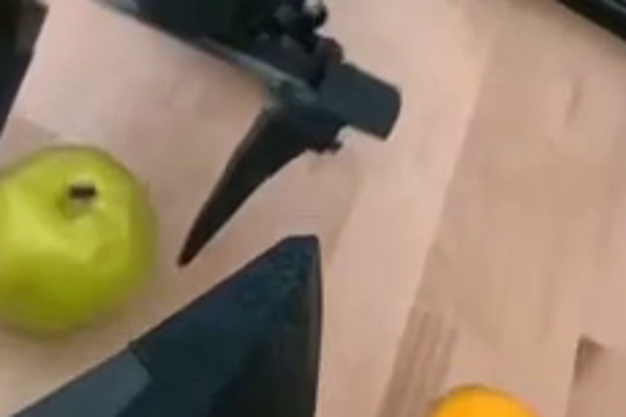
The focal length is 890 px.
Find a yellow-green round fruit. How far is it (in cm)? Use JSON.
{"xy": [58, 238], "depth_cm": 31.9}
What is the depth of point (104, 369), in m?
0.07
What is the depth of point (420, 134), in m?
0.50
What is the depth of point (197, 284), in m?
0.40
